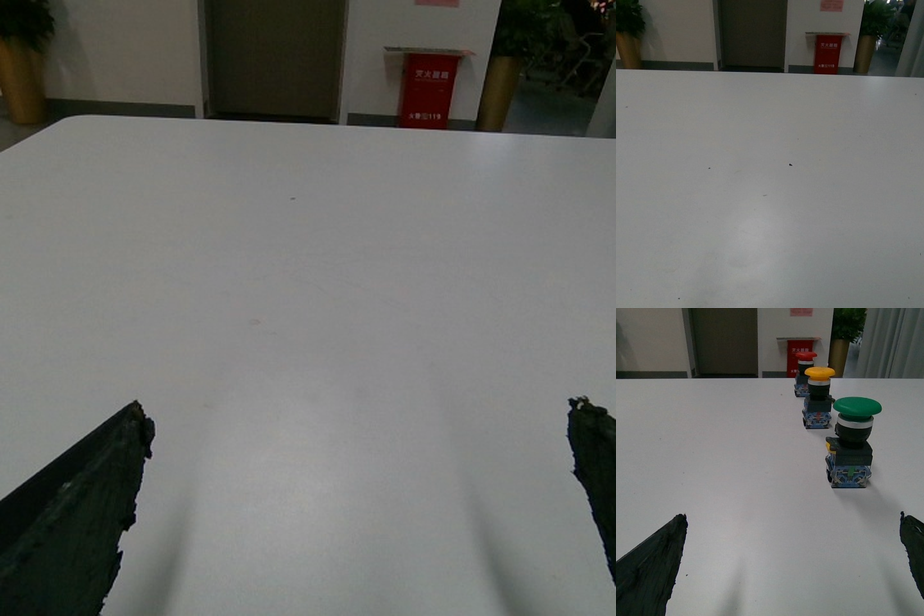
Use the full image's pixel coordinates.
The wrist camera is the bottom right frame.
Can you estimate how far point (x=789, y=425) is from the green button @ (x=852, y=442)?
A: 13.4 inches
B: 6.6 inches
B: 6.6 inches
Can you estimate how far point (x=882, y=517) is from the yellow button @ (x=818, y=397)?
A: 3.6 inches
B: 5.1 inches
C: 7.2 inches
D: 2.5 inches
C: 7.2 inches
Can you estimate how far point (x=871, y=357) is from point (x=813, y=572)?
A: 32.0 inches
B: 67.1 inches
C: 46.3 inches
B: 67.1 inches
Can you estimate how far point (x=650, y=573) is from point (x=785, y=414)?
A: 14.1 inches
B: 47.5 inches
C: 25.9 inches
A: 14.1 inches
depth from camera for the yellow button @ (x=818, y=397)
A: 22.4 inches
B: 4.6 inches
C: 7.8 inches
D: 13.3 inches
D: 13.3 inches
